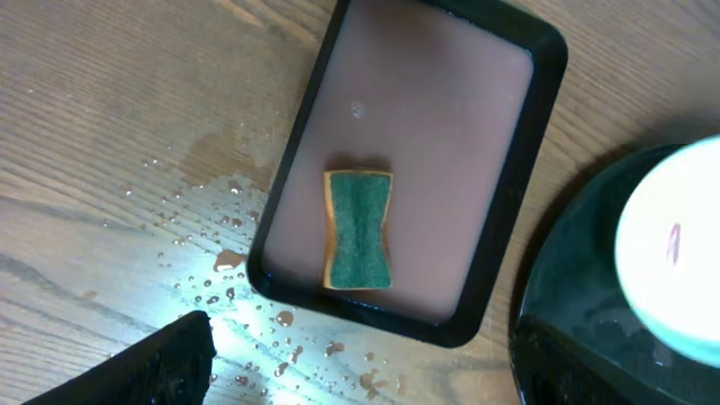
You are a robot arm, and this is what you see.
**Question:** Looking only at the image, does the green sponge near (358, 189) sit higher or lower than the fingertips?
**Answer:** higher

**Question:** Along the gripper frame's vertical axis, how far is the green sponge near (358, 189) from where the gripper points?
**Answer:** down by 42 millimetres

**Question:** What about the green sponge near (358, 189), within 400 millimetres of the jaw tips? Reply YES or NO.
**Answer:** YES

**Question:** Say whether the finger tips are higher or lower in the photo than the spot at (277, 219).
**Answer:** lower

